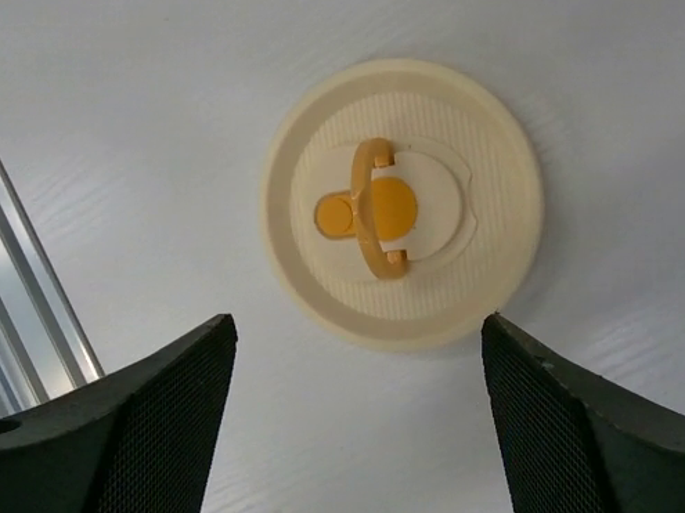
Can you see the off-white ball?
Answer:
nope
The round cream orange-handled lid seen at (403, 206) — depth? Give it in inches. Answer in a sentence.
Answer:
The depth of the round cream orange-handled lid seen at (403, 206) is 8.2 inches.
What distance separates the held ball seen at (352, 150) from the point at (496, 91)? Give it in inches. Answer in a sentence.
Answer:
I don't see any held ball in this image.
